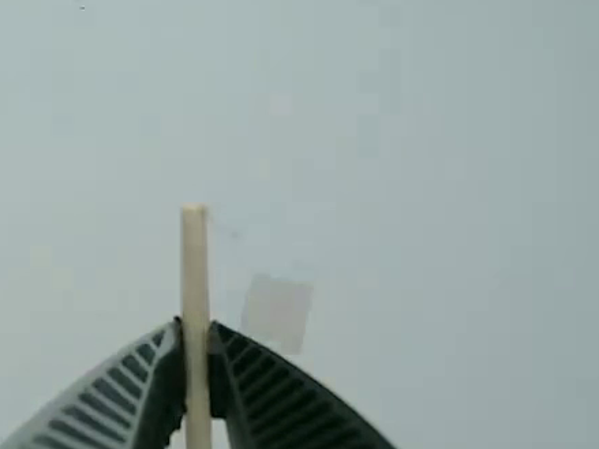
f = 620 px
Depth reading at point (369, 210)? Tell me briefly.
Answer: Roughly 38.7 centimetres.
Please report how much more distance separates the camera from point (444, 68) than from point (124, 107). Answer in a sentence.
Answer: That's about 5.2 centimetres.
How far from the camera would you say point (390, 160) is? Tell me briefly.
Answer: Close to 38.8 centimetres.
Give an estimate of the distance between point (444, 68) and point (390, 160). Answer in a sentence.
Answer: It comes to 6.5 centimetres.
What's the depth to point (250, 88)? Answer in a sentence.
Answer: That's 35.9 centimetres.
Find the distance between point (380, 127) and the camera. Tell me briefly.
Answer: 38.6 centimetres or so.
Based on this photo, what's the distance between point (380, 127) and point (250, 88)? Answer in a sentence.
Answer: That's roughly 8.4 centimetres.
